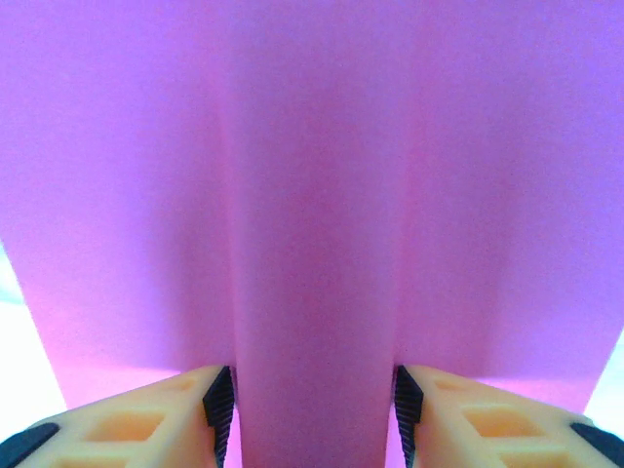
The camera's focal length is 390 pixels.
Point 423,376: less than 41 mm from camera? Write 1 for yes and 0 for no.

0

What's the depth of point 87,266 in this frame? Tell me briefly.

Relative to the camera, point 87,266 sits at a depth of 87 mm.

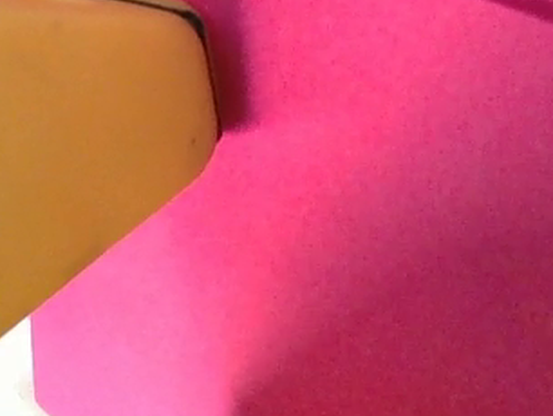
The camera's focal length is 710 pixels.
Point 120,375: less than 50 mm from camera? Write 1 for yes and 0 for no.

0

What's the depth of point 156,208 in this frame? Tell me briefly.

Relative to the camera, point 156,208 sits at a depth of 69 mm.

